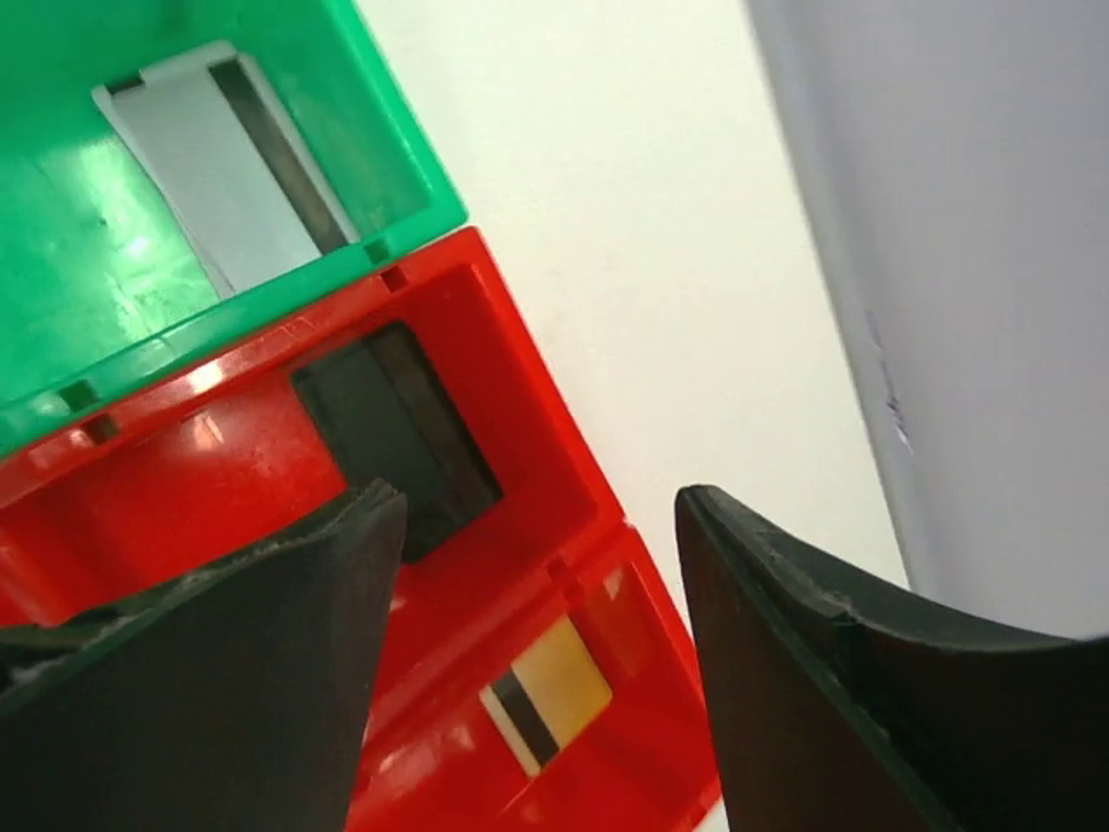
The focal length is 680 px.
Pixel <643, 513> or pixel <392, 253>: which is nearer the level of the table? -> Pixel <643, 513>.
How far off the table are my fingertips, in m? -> 0.145 m.
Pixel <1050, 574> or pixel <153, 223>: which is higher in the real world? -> Pixel <1050, 574>.
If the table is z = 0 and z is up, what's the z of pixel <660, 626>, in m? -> 0.069 m.
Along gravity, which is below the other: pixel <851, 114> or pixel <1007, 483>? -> Pixel <851, 114>.
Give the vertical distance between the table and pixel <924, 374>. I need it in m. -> 0.021 m.
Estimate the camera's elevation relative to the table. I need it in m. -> 0.275 m.
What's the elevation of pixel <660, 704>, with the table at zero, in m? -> 0.038 m.
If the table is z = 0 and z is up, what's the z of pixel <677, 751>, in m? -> 0.050 m.
